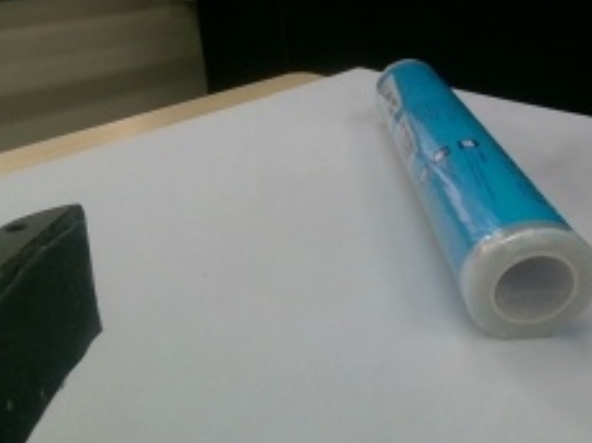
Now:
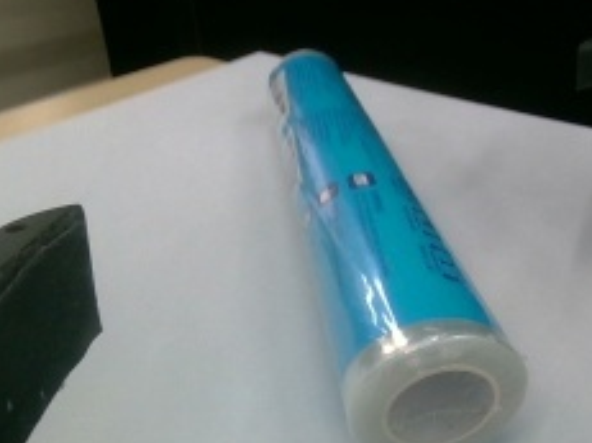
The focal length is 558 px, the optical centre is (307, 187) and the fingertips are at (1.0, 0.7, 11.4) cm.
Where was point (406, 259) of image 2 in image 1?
[506, 190]
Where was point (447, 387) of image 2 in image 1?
[537, 272]
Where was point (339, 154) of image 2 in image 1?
[448, 128]
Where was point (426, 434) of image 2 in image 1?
[522, 309]
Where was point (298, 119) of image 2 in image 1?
[409, 107]
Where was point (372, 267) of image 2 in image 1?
[480, 195]
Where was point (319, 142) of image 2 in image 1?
[429, 121]
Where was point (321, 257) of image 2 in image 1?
[436, 196]
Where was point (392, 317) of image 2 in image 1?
[495, 220]
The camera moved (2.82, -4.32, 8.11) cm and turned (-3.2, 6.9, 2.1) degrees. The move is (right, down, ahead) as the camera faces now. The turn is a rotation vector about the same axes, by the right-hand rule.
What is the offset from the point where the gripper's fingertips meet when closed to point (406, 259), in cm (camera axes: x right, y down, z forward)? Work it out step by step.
Match in image 1: (506, 190)
Lens distortion: small
Corrected for the turn = (506, 190) rotated by (3.2, -6.9, -2.1) degrees = (433, 153)
Parallax in y = 153 - 259 = -106 px
Pixels from centre = 153 - 187 = -34 px
Depth = (focal length · move down - pixels from centre · move ahead) / parallax = (558 · (-4.32) - (-34) · 8.11) / (-106) = (-2410.56 - (-275.74)) / (-106) = -2134.82 / (-106) = 20.1 cm
Right of the camera = (x - centre x) · depth / focal length = (406 - 307) · 20.1 / 558 = 3.6 cm
Down from the camera = (y - centre y) · depth / focal length = (259 - 187) · 20.1 / 558 = 2.6 cm
Offset = (right, down, depth) - fingertips = (3.6, 2.6, 20.1) - (1.0, 0.7, 11.4) = (2.6, 1.9, 8.7) cm
Would the fingertips close on that exact spot? no
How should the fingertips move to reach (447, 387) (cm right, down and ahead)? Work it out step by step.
Match in image 1: (537, 272)
Lens distortion: small
Corrected for the turn = (537, 272) rotated by (3.2, -6.9, -2.1) degrees = (463, 231)
Parallax in y = 231 - 387 = -156 px
Pixels from centre = 231 - 187 = 44 px
Depth = (focal length · move down - pixels from centre · move ahead) / parallax = (558 · (-4.32) - 44 · 8.11) / (-156) = (-2410.56 - 356.84) / (-156) = -2767.4 / (-156) = 17.7 cm
Right of the camera = (x - centre x) · depth / focal length = (447 - 307) · 17.7 / 558 = 4.4 cm
Down from the camera = (y - centre y) · depth / focal length = (387 - 187) · 17.7 / 558 = 6.3 cm
Offset = (right, down, depth) - fingertips = (4.4, 6.3, 17.7) - (1.0, 0.7, 11.4) = (3.4, 5.6, 6.3) cm
Would the fingertips close on that exact spot? no
